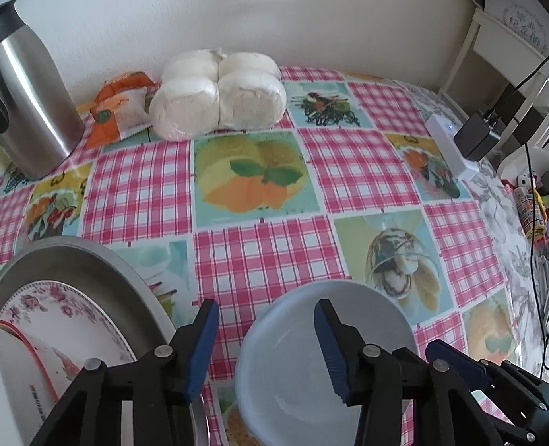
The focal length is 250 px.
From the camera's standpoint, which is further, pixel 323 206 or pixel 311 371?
pixel 323 206

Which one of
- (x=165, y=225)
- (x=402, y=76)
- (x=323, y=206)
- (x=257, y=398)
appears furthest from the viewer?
(x=402, y=76)

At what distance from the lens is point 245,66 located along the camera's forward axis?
0.747ft

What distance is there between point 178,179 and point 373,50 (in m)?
0.461

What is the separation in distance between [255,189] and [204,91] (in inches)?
4.38

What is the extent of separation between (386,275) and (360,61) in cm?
44.0

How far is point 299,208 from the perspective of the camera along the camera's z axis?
22.5cm

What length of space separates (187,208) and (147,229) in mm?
42

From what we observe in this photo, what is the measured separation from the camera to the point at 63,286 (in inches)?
4.41

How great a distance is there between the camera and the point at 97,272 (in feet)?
0.416

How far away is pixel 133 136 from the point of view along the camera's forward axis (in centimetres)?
25.6

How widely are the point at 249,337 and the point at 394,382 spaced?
82 millimetres

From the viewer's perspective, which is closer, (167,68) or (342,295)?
(342,295)

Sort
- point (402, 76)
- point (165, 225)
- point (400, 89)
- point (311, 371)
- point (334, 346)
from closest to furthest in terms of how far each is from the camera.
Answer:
1. point (334, 346)
2. point (311, 371)
3. point (165, 225)
4. point (400, 89)
5. point (402, 76)

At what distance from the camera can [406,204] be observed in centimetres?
24.2

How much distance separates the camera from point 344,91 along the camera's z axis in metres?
0.342

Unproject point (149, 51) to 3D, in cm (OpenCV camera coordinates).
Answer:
(-20.7, -30.0, 29.9)

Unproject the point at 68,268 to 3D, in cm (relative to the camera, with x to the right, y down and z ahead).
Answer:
(-14.7, 2.9, 12.5)

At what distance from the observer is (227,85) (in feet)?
0.698

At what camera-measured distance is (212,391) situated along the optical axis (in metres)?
0.144

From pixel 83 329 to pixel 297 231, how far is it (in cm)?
19.5

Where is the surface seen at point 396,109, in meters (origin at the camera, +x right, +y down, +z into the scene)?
(0.204, -0.194, 0.340)

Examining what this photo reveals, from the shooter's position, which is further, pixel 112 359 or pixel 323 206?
pixel 323 206
